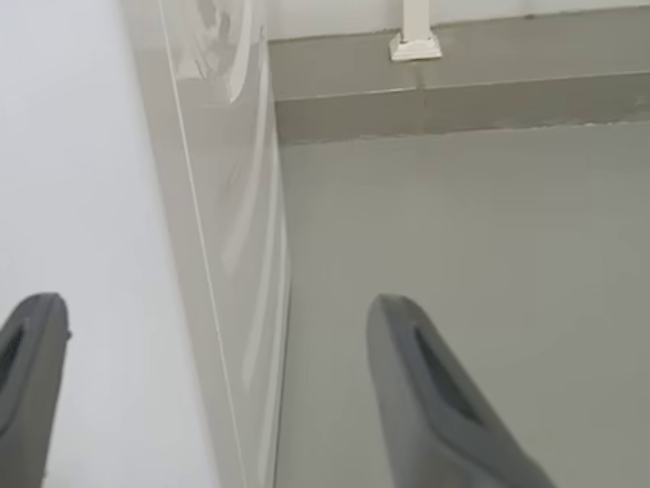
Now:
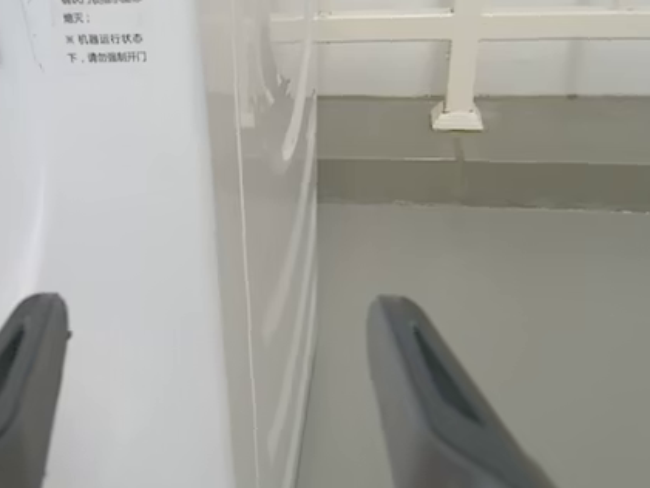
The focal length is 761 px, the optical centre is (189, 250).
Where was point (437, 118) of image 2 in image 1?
[395, 49]
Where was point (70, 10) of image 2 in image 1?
out of view
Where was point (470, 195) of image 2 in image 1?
[434, 123]
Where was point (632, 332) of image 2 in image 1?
[600, 241]
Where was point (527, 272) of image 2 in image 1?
[494, 193]
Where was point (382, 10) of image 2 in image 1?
out of view
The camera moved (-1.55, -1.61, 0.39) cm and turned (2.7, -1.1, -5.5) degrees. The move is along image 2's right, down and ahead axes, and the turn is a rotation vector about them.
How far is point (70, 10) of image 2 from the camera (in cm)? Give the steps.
In image 1: out of view, so can't triangulate
Depth ≈ 25.7 cm
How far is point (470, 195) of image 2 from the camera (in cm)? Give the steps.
In image 1: (434, 123)
Lens distortion: small
Without the rotation = (434, 123) rotated by (-2.7, 1.1, 5.5) degrees = (458, 184)
Parallax in x = 458 − 470 = -12 px
Pixels from centre = 458 − 189 = 269 px
Depth = (focal length × move right − pixels from centre × move ahead) ÷ parallax = (761 × (-1.55) − 269 × 0.39) ÷ (-12) = (-1179.55 − 104.91) ÷ (-12) = -1284.46 ÷ (-12) = 107.0 cm
